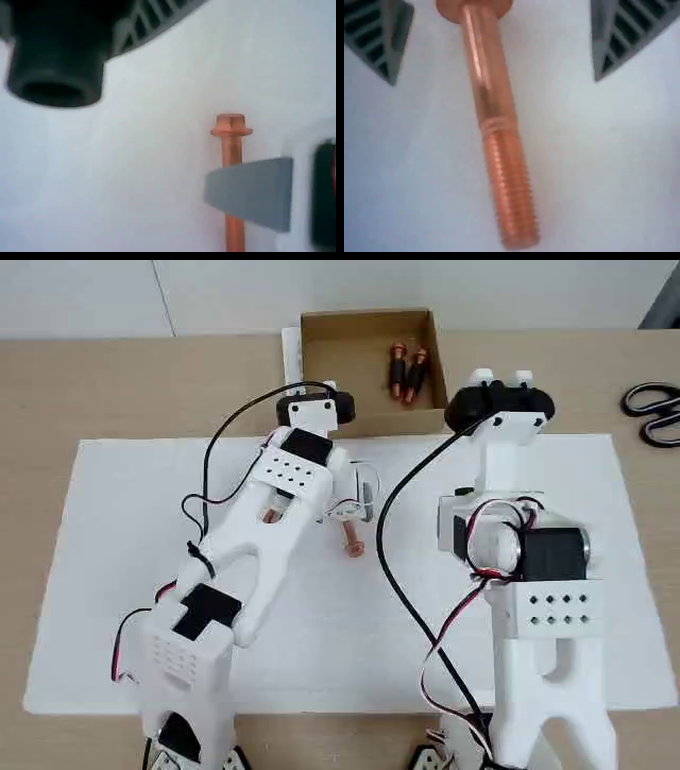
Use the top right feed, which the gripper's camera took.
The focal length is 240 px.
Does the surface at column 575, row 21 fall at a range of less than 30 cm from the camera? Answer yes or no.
yes
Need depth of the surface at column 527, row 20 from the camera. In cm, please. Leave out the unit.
12.6
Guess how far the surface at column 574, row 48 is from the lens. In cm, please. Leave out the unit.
13.1
